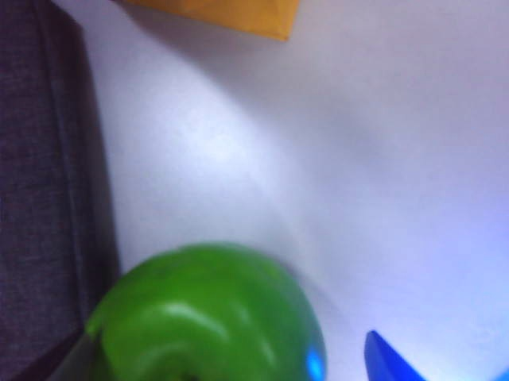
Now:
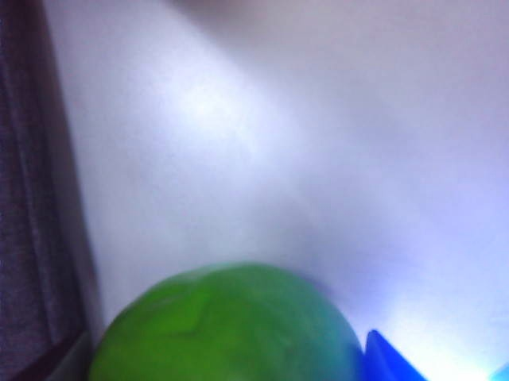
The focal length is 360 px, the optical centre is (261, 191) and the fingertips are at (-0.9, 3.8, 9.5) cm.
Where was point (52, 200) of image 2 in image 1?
[91, 220]
